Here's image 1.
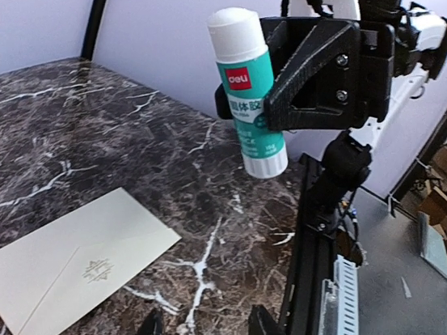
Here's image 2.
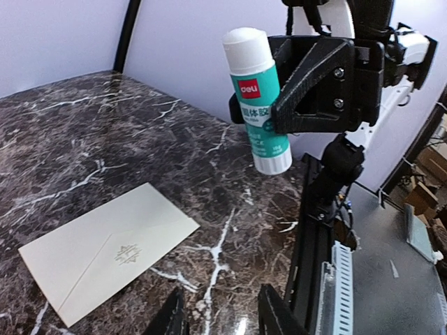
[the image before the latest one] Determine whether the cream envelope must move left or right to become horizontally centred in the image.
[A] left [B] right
[B] right

